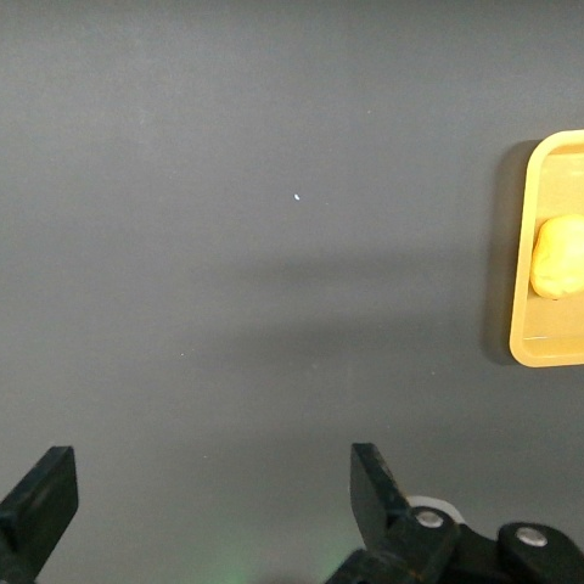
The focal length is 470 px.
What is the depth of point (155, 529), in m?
0.62
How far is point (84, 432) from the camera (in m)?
0.58
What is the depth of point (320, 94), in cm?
48.4
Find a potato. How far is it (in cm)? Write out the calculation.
Position in the image: (565, 256)
Endpoints: (553, 299), (579, 214)
Size in the image = √((579 − 553)² + (299 − 214)²) = 89 px
Physical size ≈ 9.3 cm
Distance = focal length × physical size ÷ size in the image = 470 × 9.3 ÷ 89 = 49.1 cm
